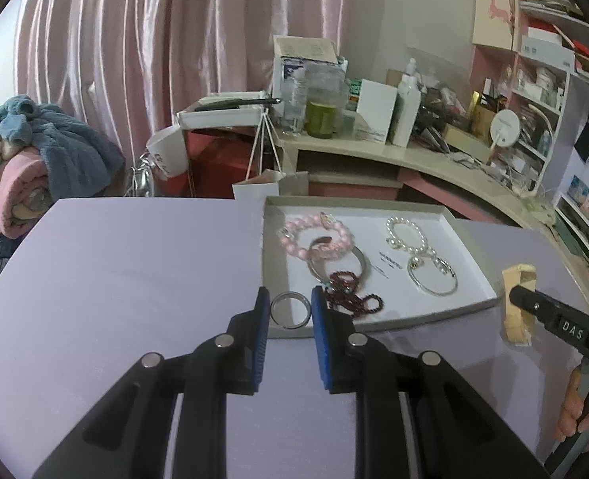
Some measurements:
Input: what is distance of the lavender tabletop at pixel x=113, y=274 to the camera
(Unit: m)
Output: 0.229 m, roughly.
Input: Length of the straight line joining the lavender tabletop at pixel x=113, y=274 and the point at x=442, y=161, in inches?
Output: 34.9 in or so.
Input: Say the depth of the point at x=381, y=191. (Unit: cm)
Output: About 71.9 cm.
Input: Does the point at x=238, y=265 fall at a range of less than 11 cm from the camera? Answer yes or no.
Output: No.
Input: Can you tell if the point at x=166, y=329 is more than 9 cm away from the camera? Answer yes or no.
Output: Yes.
